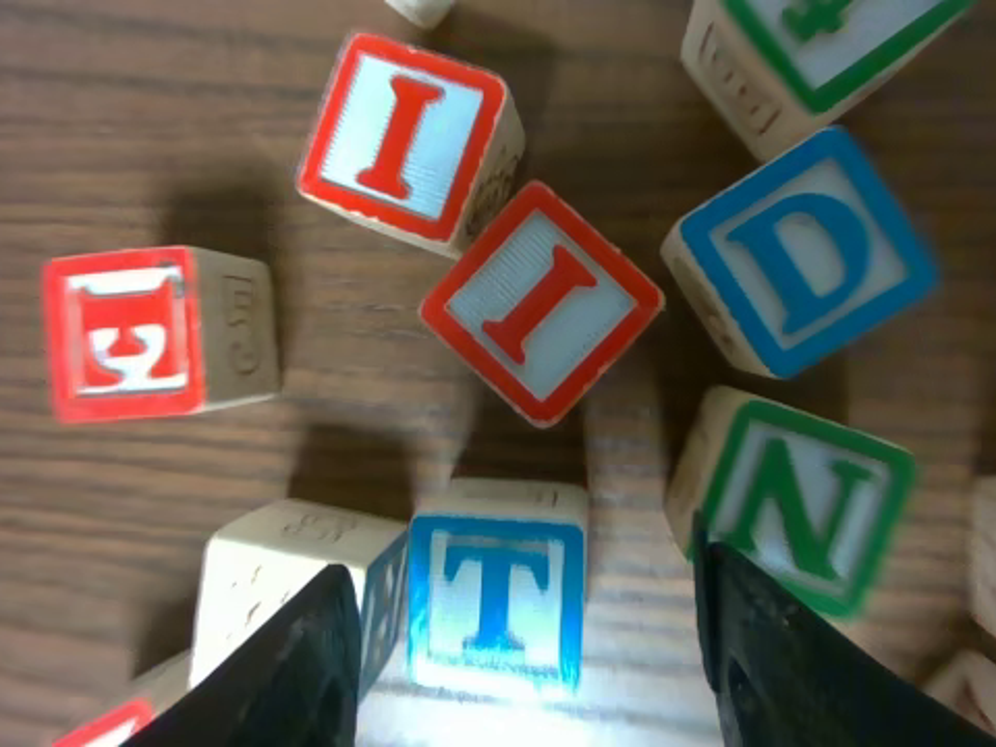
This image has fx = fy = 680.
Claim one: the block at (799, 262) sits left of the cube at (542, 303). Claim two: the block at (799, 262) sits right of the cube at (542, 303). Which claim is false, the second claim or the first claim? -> The first claim.
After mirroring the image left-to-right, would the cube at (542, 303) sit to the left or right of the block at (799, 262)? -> Right.
